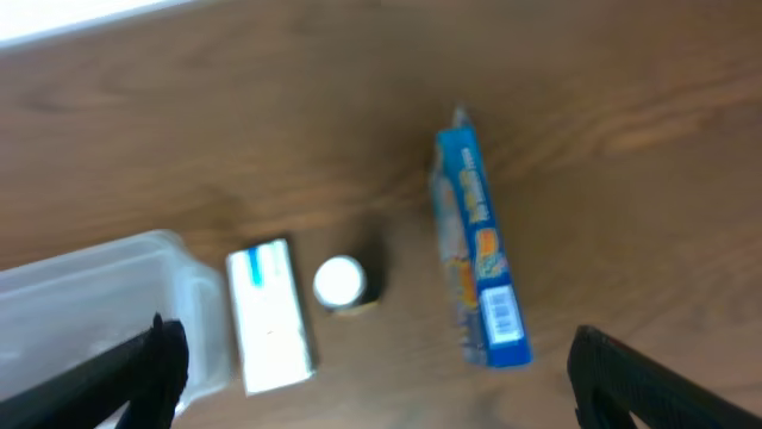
If I poke the container at pixel (83,298) on its right side, will it slide toward the centre of the photo?
A: no
B: yes
Answer: A
Suppose a robot must pull the container at pixel (83,298), not push it, so it ends up further off-centre in the image. Which side of the container at pixel (83,298) should the gripper hold, right or left?
A: left
B: right
Answer: A
